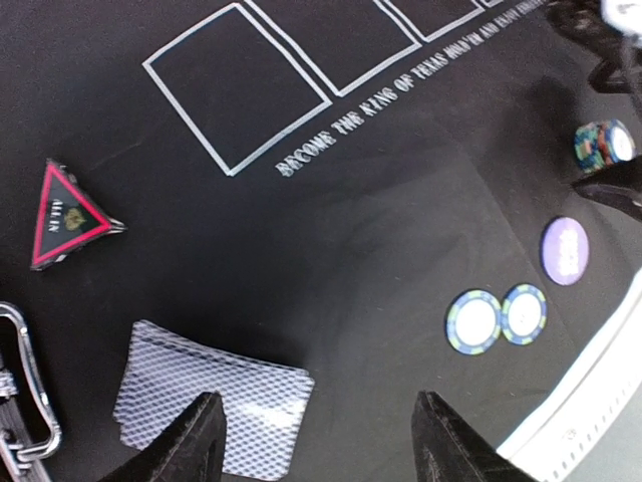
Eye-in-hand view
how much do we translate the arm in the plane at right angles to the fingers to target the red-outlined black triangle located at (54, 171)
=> 155 millimetres left, then 54 millimetres up
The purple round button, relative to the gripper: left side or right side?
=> right
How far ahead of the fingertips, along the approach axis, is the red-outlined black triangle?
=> 95 millimetres
